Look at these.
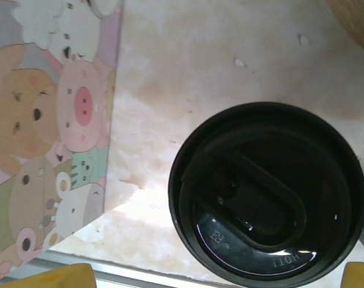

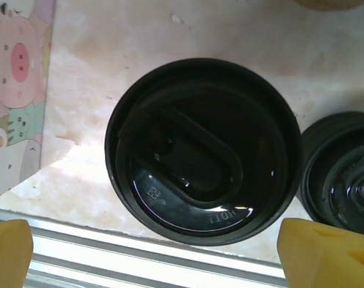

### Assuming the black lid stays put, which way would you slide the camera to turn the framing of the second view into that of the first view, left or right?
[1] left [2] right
[1] left

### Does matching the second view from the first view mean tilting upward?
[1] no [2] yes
[1] no

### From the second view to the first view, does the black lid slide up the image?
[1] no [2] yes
[1] no

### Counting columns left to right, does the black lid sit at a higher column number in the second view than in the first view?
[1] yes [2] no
[2] no

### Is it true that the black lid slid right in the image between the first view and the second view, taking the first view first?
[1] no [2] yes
[1] no

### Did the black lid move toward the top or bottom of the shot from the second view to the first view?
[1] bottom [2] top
[1] bottom

